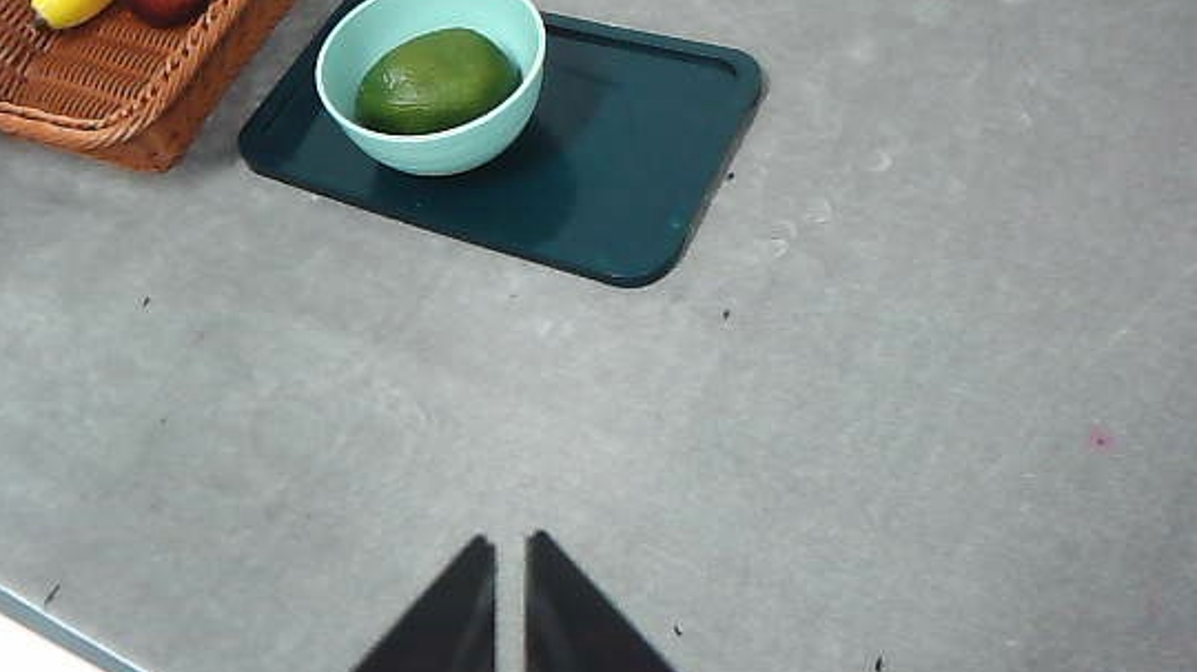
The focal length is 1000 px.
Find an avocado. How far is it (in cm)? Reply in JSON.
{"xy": [435, 80], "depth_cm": 51.4}
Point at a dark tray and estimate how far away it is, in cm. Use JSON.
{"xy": [646, 174], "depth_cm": 51.9}
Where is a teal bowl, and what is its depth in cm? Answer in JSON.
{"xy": [453, 151], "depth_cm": 49.6}
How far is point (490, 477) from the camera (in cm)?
44.3
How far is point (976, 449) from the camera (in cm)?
41.5
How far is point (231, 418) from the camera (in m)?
0.48
